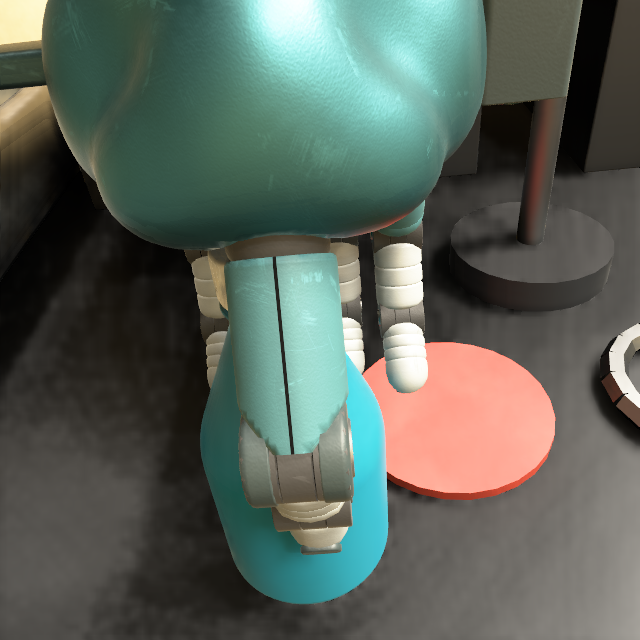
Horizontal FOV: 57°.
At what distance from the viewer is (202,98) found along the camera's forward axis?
0.098 metres

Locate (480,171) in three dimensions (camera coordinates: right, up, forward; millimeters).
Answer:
(166, 153, 608)

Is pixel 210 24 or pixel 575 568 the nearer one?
pixel 210 24

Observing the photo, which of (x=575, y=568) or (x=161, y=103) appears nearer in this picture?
(x=161, y=103)

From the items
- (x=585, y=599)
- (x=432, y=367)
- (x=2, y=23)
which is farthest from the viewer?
(x=2, y=23)

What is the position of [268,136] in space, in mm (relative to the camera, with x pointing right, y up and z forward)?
(-9, 31, 100)

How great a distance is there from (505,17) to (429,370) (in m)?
0.273

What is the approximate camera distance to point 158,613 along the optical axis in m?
0.277

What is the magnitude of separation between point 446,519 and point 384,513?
0.310 feet

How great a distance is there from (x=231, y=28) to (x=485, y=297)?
369mm

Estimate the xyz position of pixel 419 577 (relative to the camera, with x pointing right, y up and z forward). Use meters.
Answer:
(0.047, -0.122, 0.279)

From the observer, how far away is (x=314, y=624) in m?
0.267

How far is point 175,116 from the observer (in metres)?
0.101

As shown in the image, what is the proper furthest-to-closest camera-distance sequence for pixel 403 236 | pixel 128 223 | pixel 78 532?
pixel 78 532, pixel 403 236, pixel 128 223

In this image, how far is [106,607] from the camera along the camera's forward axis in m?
0.282

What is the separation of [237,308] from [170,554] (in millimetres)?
224

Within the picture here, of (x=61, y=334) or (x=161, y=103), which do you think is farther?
(x=61, y=334)

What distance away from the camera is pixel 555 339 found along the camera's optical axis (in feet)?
1.310

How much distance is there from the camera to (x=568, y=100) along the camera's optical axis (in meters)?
0.603

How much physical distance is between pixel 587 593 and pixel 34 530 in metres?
0.281

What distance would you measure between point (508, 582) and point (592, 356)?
0.173 m

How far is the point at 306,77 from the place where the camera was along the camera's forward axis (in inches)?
3.86

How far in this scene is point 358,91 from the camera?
0.103 metres
